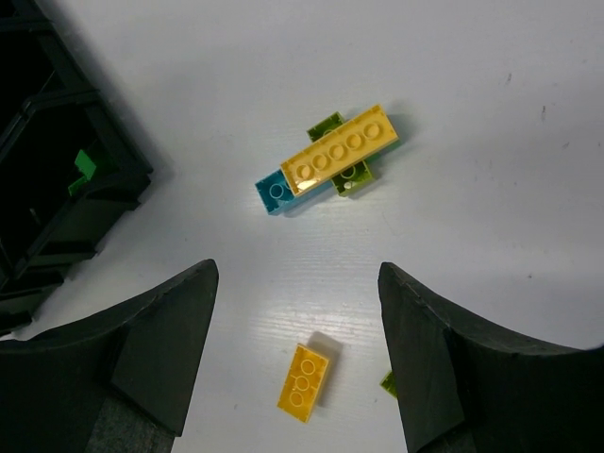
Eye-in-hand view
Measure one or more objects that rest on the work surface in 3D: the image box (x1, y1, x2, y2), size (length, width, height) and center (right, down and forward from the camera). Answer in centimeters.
- blue toy brick: [256, 170, 296, 215], [3.4, 2.6, 2.6], [-2.0, -3.0, 34.0] cm

